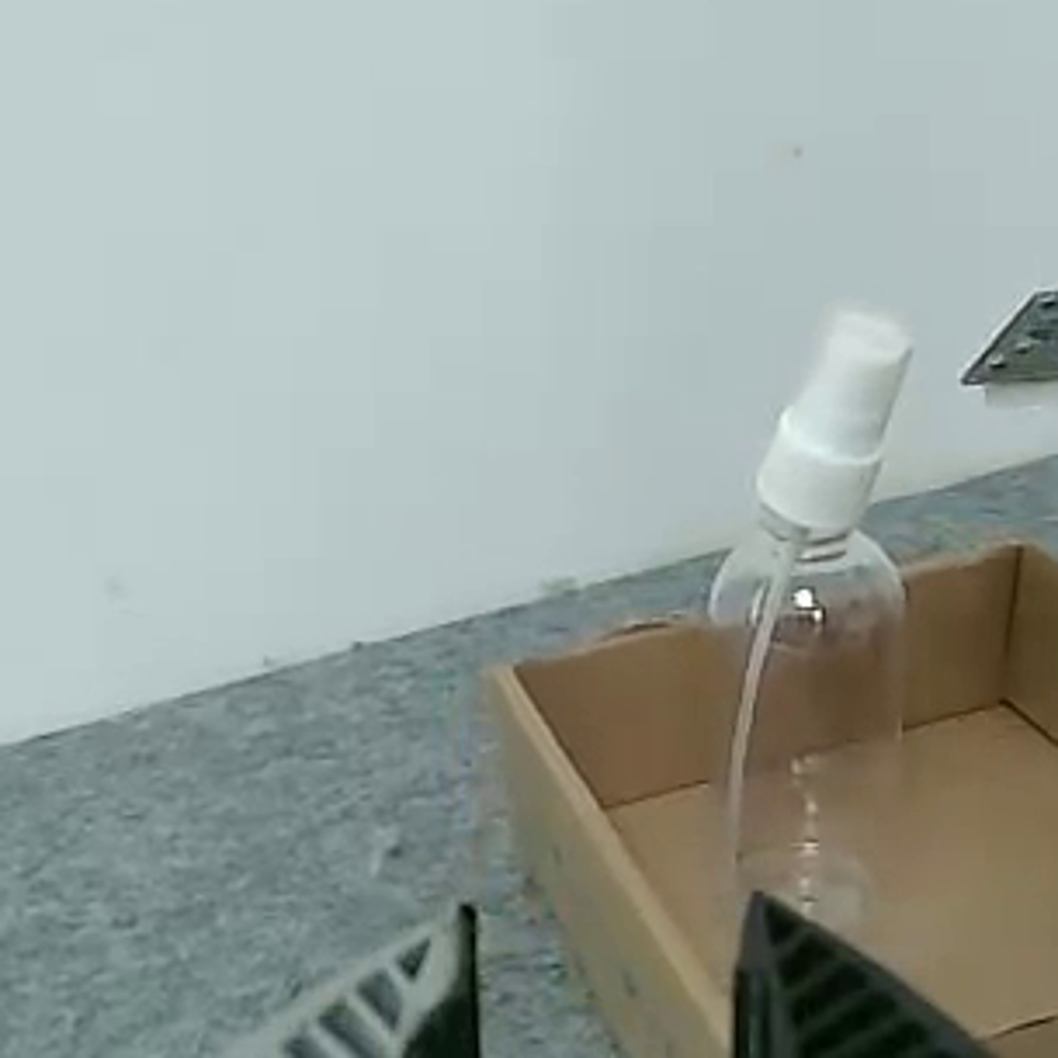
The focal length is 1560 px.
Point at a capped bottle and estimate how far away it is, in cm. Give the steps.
Location: (809, 619)
Edges: (708, 617), (903, 621)
Size in the image = √((903 − 708)² + (621 − 617)²) = 195 px
Actual size ≈ 4.1 cm
Depth = focal length × actual size / size in the image = 1560 × 4.1 / 195 = 32.8 cm
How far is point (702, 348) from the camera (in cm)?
52.5
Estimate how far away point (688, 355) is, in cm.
52.4
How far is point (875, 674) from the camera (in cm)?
33.4
